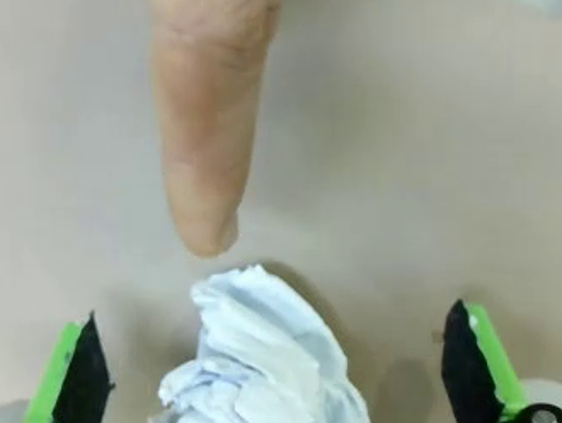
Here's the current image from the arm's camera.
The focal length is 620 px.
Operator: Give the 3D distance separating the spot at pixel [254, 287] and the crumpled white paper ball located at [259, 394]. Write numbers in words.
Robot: Thirty-two millimetres
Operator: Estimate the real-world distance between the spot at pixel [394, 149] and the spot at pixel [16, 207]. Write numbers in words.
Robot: One hundred ten millimetres
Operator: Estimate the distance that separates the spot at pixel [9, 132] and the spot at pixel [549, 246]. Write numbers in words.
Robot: One hundred fifty-nine millimetres
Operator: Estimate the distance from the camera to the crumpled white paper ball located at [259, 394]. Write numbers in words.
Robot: One hundred twenty-seven millimetres
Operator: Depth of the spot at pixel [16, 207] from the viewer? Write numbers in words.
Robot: One hundred seventy-four millimetres
